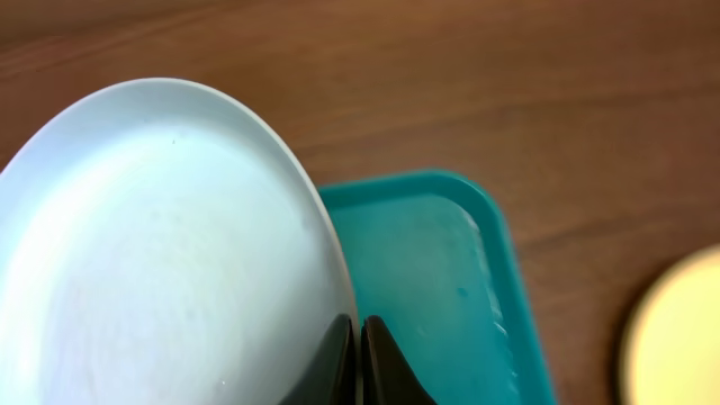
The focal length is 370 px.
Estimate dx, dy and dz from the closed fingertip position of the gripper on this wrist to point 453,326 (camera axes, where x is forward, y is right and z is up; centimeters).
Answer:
(14.4, 6.4, -4.8)

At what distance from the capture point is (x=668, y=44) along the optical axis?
29.6cm

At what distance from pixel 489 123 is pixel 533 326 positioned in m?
0.151

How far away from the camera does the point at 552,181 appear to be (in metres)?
0.267

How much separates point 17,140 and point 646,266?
49.7cm

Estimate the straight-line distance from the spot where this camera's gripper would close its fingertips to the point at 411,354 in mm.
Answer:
158

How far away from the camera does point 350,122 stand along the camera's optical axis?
29.3cm

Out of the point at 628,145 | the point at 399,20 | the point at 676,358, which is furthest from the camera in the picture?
the point at 399,20

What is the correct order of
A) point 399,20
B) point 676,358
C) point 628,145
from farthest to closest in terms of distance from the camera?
point 399,20 → point 628,145 → point 676,358

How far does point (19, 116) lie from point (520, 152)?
0.420 metres

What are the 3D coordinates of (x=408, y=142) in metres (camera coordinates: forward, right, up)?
(0.284, 0.040, 0.046)

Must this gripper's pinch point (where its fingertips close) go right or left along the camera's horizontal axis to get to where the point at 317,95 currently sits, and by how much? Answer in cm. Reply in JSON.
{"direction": "left", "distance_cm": 3.2}

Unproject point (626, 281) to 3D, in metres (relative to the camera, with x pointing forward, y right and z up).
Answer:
(0.242, 0.180, -0.054)

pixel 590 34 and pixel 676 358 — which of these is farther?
pixel 590 34

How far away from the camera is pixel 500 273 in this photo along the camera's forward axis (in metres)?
0.243

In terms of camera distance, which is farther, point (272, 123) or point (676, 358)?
point (272, 123)

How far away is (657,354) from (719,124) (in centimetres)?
18.3

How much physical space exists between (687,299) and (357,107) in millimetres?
260

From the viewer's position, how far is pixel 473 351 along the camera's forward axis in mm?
233

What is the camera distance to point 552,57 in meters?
0.299

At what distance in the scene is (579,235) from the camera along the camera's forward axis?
0.254 m

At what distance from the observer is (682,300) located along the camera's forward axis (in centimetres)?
22.9

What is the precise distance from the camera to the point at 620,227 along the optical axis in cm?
25.4

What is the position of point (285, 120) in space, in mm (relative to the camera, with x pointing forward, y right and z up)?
(297, -58, 65)

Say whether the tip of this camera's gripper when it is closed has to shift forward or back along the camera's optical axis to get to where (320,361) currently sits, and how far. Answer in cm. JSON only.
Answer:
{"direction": "back", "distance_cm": 2.7}

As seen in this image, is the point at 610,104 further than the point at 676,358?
Yes

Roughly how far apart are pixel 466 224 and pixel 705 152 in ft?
0.613
